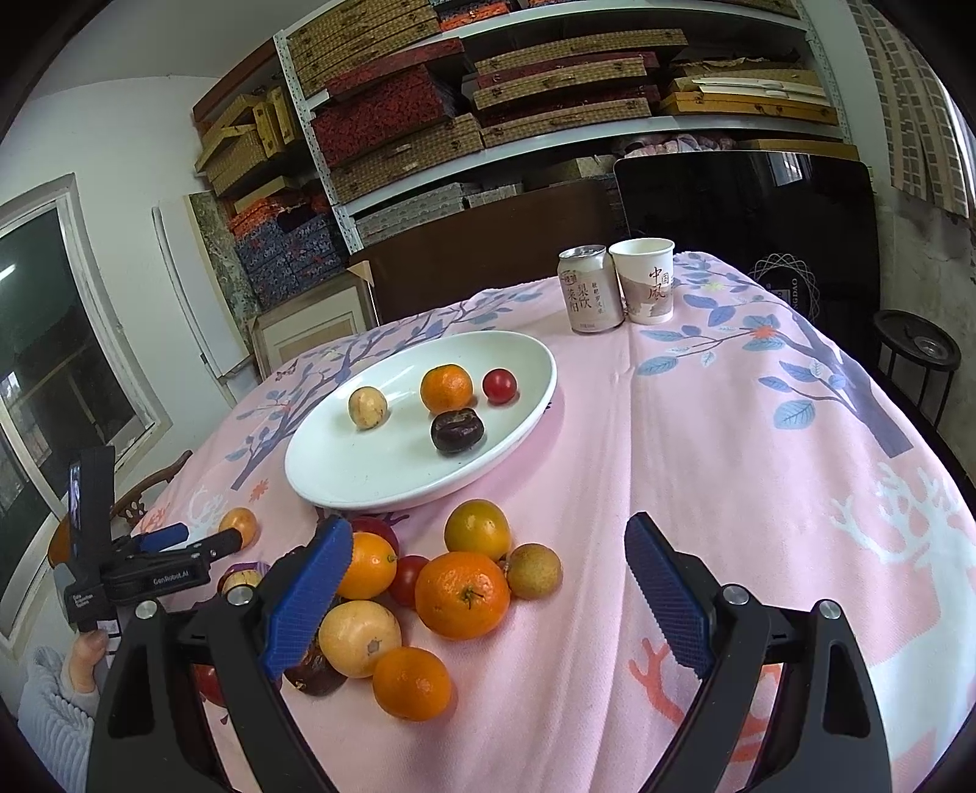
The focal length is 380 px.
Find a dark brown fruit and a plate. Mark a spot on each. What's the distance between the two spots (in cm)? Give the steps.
Dark brown fruit: pixel (455, 430), depth ≈ 27.8 cm
Plate: pixel (340, 466), depth ≈ 31.9 cm
Offset across the image ≈ 11.5 cm
Depth offset = 31.9 − 27.8 = 4.1 cm
Distance = √(offset across the image² + depth offset²) = √(11.5² + 4.1²) = 12.2 cm
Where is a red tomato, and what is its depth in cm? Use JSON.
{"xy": [408, 568], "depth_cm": 18.8}
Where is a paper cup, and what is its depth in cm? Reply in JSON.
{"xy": [645, 263], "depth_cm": 33.0}
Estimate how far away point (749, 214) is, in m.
0.783
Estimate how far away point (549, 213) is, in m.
1.011
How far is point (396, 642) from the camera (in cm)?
15.9
